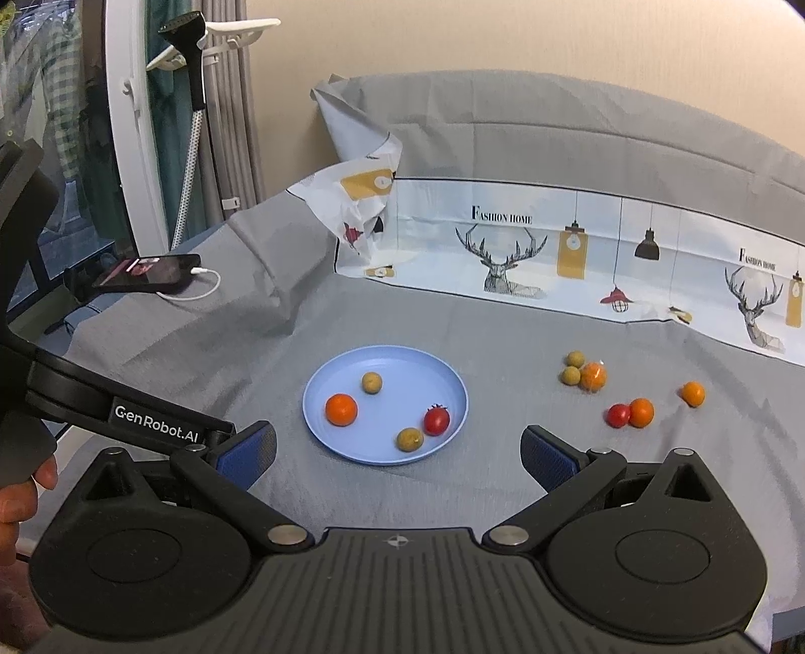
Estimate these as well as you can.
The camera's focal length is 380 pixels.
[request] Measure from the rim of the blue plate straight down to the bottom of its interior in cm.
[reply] 2.0
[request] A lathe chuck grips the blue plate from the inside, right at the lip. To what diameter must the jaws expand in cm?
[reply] 18.2
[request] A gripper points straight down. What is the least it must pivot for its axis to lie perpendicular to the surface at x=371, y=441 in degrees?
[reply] 2
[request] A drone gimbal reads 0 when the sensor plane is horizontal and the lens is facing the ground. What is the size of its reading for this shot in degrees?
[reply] 55
